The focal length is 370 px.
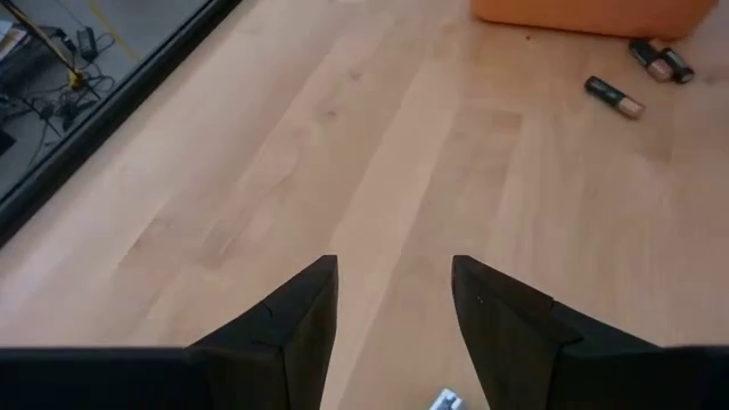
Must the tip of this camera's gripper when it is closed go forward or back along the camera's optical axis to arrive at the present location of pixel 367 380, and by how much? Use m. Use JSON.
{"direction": "forward", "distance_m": 0.082}

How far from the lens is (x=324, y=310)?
87 mm

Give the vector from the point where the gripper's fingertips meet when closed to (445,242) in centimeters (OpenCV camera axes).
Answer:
(3.8, 0.2, 11.7)

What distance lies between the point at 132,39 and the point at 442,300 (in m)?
2.75

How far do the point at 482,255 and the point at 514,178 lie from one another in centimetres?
6.1

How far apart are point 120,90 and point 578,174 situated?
0.40 metres

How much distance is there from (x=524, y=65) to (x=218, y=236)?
27.3 centimetres

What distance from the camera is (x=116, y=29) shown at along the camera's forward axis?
2359 millimetres

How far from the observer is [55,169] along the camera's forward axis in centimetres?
31.2

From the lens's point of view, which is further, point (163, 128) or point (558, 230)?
point (163, 128)

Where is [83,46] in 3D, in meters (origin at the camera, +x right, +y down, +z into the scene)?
(-1.796, -1.027, 2.308)

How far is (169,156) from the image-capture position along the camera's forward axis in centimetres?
31.5

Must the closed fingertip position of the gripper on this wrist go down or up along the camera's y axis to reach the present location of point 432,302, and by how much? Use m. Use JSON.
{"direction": "down", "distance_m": 0.034}

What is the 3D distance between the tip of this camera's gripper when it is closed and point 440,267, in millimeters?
115

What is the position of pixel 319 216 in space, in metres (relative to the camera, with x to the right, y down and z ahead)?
(-0.033, 0.006, 0.253)

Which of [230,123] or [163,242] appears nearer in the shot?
[163,242]

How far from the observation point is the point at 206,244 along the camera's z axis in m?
0.26

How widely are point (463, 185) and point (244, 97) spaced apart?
220 millimetres

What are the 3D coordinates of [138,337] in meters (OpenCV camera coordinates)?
(-0.143, 0.081, 0.228)

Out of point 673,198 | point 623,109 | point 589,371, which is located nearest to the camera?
point 589,371

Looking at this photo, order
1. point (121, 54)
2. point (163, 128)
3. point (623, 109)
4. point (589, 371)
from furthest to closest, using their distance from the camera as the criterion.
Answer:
point (121, 54) > point (163, 128) > point (623, 109) > point (589, 371)

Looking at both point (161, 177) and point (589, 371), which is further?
point (161, 177)

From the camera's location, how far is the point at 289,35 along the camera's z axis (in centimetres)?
38.4

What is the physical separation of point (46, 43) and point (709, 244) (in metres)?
3.24

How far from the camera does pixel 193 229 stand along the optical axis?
10.51 inches

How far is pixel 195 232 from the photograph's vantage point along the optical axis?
0.868 feet

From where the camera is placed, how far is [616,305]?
19.0 centimetres
